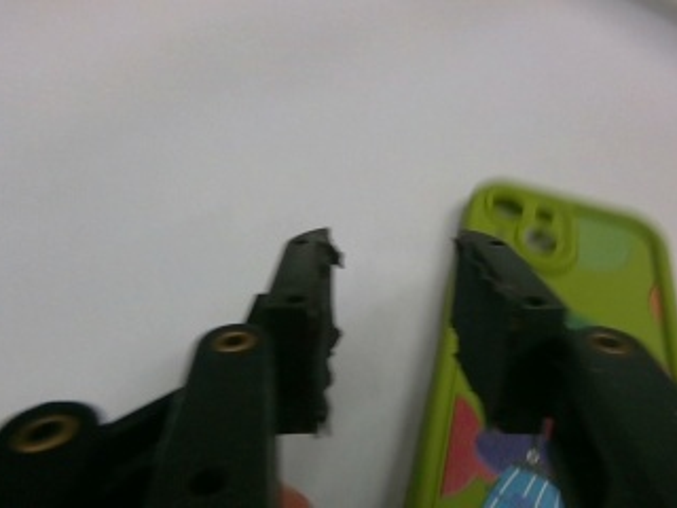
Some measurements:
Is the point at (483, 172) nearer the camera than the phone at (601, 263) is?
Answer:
No.
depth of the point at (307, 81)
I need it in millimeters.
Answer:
It's roughly 241 mm from the lens.
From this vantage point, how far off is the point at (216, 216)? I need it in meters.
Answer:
The camera is 0.183 m from the point at (216, 216).
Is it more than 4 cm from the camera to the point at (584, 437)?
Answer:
Yes.
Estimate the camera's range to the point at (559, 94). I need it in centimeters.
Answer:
It's roughly 24.4 cm from the lens.
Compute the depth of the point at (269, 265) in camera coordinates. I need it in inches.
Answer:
Around 6.7 in.
